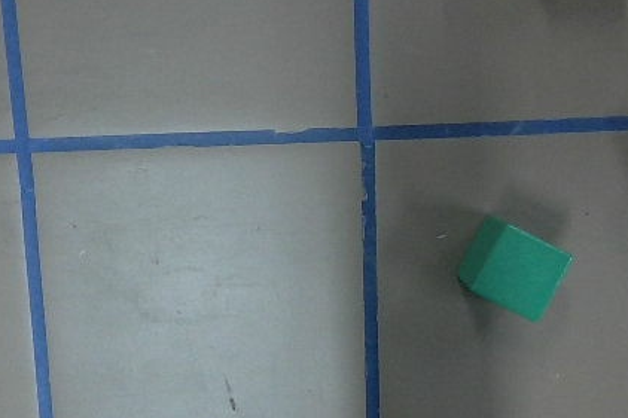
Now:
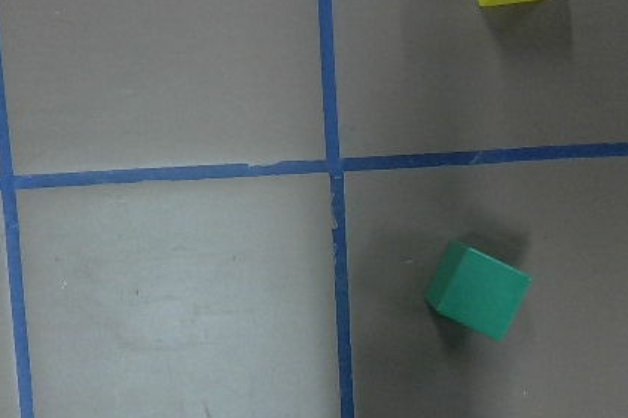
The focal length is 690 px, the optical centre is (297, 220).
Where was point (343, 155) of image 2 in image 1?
[375, 123]
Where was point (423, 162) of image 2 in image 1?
[460, 132]
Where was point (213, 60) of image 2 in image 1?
[240, 19]
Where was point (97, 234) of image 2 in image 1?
[116, 201]
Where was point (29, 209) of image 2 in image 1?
[45, 173]
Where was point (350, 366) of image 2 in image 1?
[376, 344]
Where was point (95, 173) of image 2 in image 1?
[115, 137]
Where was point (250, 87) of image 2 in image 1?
[279, 48]
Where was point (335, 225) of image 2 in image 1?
[365, 196]
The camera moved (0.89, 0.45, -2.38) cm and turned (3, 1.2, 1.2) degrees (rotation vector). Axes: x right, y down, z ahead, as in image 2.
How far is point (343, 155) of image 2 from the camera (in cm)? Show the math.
In image 1: (375, 123)
Lens distortion: small
Corrected for the turn = (375, 123) rotated by (-3, -1.2, -1.2) degrees = (358, 158)
Disparity in x = 358 - 343 = 15 px
Pixels from centre = 358 - 297 = 61 px
Depth = (focal length × move right - pixels from centre × move ahead) / disparity = (690 × 0.89 - 61 × (-2.38)) / 15 = (614.1 - (-145.18)) / 15 = 759.28 / 15 = 50.6 cm
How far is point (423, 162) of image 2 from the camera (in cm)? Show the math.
In image 1: (460, 132)
Lens distortion: small
Corrected for the turn = (460, 132) rotated by (-3, -1.2, -1.2) degrees = (442, 166)
Disparity in x = 442 - 423 = 19 px
Pixels from centre = 442 - 297 = 145 px
Depth = (focal length × move right - pixels from centre × move ahead) / disparity = (690 × 0.89 - 145 × (-2.38)) / 19 = (614.1 - (-345.1)) / 19 = 959.2 / 19 = 50.5 cm
